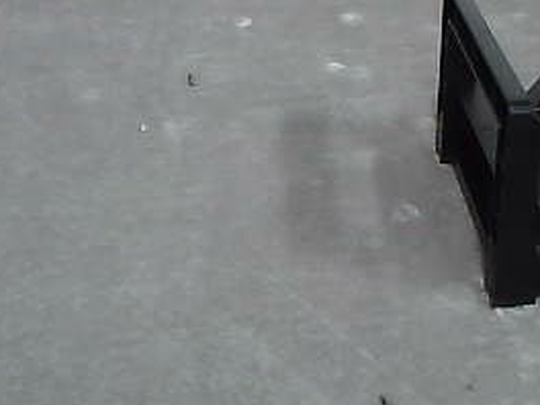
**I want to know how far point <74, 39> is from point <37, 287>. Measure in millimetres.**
Roughly 231 mm

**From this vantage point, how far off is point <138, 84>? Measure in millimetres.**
Roughly 489 mm

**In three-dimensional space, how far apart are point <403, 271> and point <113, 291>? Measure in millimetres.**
Roughly 106 mm

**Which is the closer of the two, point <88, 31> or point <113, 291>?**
Point <113, 291>

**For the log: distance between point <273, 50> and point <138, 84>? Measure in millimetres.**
Roughly 79 mm

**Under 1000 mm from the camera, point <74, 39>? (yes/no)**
Yes

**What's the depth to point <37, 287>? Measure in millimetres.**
Roughly 347 mm

